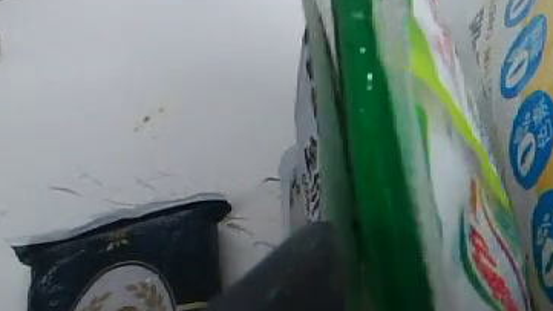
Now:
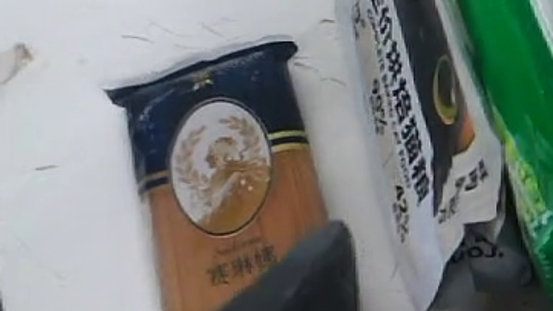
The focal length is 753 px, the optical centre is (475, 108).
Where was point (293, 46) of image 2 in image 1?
[226, 206]
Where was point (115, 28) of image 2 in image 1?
[44, 178]
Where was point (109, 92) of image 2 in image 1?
[17, 249]
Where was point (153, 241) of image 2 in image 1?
out of view
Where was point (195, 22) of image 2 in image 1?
[130, 176]
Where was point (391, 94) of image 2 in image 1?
hidden
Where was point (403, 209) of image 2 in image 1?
out of view
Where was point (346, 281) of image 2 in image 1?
on the gripper
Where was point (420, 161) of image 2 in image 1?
out of view
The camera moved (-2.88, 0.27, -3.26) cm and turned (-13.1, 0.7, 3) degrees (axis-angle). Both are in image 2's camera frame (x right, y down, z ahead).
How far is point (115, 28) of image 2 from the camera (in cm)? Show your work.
Match in image 1: (44, 178)
Lens distortion: small
Corrected for the turn = (44, 178) rotated by (13.1, -0.7, -3) degrees = (31, 28)
Parallax in x = 31 − 115 = -84 px
Pixels from centre = 31 − 475 = -444 px
Depth = (focal length × move right − pixels from centre × move ahead) / parallax = (753 × (-2.88) − (-444) × (-3.26)) / (-84) = (-2168.64 − 1447.44) / (-84) = -3616.08 / (-84) = 43.0 cm
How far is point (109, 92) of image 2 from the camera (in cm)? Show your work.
Match in image 1: (17, 249)
Lens distortion: too large to triangulate
Depth ≈ 39.9 cm
